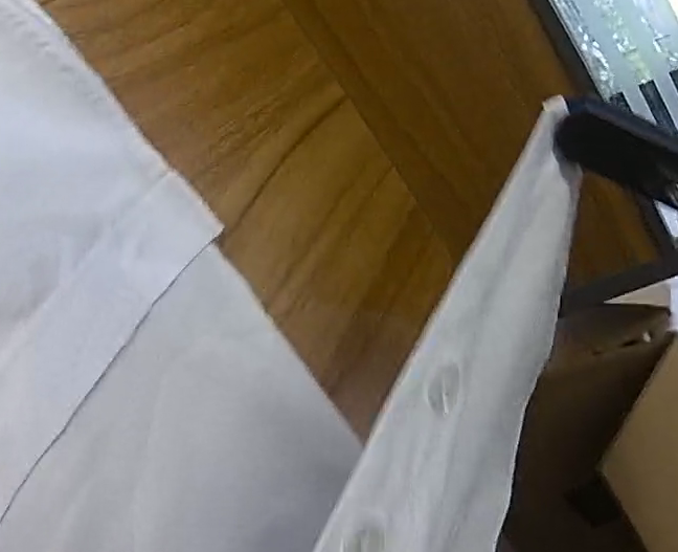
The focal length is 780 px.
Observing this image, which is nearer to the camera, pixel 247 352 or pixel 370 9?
pixel 247 352

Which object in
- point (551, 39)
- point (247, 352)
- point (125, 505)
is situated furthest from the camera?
point (551, 39)

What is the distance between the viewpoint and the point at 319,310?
0.380 metres

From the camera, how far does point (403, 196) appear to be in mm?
501

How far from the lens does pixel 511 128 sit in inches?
18.41

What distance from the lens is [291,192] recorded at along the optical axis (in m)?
0.403

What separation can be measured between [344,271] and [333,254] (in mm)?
11

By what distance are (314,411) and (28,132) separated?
0.166 metres

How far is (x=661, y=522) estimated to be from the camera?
554 millimetres

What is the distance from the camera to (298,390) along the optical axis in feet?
1.093

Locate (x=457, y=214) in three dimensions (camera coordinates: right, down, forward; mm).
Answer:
(75, -40, 501)

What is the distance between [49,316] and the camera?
0.244m

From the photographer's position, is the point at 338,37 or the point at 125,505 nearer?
the point at 125,505

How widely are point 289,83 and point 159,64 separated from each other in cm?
10.8

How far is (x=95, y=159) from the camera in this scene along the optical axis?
28.7 cm

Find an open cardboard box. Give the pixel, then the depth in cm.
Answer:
[665,489], 55.3 cm

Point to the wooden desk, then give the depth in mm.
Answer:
(236, 39), 418 mm

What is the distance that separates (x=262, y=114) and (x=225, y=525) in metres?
0.223

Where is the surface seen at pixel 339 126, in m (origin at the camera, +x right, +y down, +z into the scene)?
(0.000, -0.091, 0.472)
